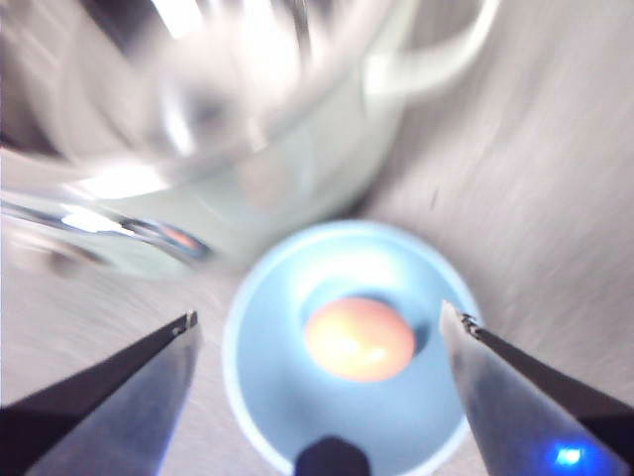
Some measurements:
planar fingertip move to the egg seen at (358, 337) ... Right by 0.017 m / down by 0.055 m
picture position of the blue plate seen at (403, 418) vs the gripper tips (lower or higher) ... Lower
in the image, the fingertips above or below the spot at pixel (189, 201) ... Below
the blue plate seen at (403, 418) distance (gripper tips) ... 0.120 m
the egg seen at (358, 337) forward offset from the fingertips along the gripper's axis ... 0.074 m
